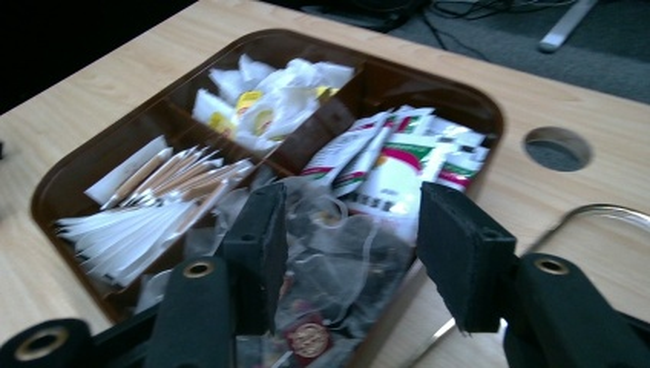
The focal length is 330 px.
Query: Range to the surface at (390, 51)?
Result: Approximately 0.38 metres.
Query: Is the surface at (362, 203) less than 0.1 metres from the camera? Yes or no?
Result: No.
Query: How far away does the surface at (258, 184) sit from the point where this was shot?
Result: Approximately 0.23 metres.
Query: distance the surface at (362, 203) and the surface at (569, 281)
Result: Approximately 0.16 metres.
